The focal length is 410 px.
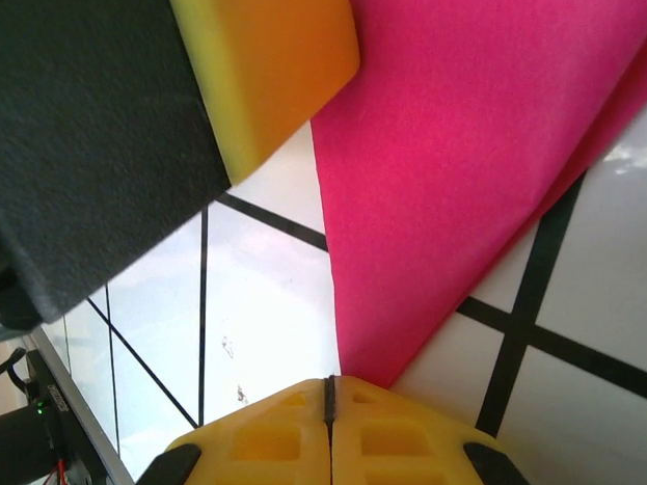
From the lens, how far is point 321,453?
0.060 metres

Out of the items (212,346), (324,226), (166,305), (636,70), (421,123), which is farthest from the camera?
(166,305)

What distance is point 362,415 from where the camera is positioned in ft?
0.232

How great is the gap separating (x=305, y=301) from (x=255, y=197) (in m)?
0.032

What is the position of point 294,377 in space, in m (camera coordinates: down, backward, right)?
(0.038, -0.114, -0.008)

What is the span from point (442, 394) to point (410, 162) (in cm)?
4.5

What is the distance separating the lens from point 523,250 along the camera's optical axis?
0.215 feet

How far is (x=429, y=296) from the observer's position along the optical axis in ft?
0.254

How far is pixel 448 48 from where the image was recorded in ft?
0.218

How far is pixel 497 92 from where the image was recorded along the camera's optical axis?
0.062 m

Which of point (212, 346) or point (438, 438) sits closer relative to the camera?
point (438, 438)

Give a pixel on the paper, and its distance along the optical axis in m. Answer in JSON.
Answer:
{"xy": [466, 152], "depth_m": 0.067}

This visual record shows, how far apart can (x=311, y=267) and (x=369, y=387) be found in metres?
0.033

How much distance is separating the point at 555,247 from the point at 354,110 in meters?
0.044

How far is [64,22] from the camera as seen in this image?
0.152ft

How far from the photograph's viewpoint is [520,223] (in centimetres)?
6.4

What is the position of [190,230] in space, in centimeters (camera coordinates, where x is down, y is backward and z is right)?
(-0.4, -14.3, -4.6)
